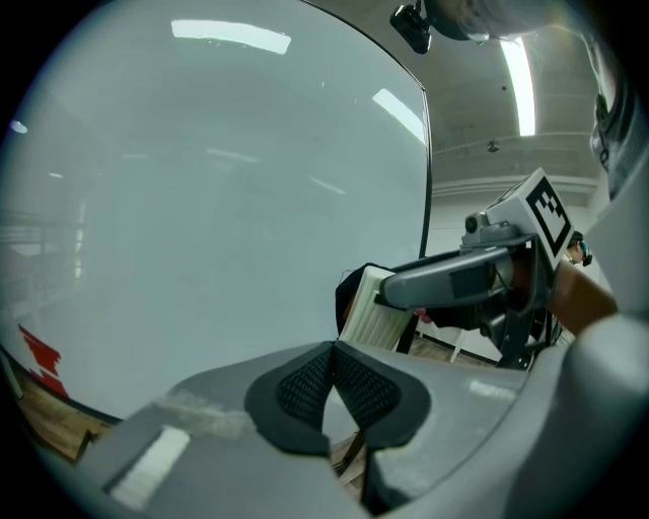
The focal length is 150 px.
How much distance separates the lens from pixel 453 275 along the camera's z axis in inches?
3.35

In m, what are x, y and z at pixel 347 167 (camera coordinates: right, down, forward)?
(0.023, -0.123, 0.171)

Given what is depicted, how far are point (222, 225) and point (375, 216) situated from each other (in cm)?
18.6

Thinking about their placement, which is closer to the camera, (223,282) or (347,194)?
(223,282)

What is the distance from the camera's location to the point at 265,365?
7.1 cm

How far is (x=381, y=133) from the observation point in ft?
0.627

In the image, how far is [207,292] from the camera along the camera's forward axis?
116 millimetres

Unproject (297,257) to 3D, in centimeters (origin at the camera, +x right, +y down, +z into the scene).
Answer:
(-3.3, -0.8, 15.9)

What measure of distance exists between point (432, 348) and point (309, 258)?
2.953 meters

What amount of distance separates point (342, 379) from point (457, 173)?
3.468 meters

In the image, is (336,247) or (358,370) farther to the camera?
(336,247)

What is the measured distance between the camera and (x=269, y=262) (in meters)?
0.144

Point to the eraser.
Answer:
[372, 317]

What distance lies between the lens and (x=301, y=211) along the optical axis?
0.504 ft

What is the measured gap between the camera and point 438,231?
98.60 inches

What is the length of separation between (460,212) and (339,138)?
320.6 centimetres

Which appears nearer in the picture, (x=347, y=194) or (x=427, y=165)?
(x=347, y=194)

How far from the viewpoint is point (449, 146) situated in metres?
1.796
